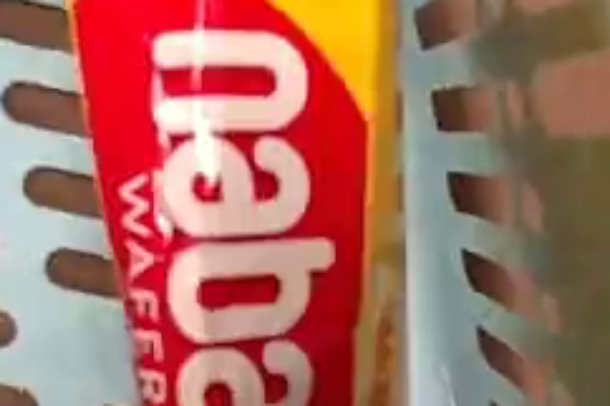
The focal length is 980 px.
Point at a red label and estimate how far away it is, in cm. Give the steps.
Pixel: (230, 137)
Edge pixels: (134, 340), (360, 303)
Span in the image = √((360 - 134)² + (340 - 303)²) = 229 px
Real span ≈ 2.2 cm
Depth = focal length × real span / span in the image = 980 × 2.2 / 229 = 9.4 cm
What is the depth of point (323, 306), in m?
0.10
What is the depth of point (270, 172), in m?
0.09
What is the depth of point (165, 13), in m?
0.08
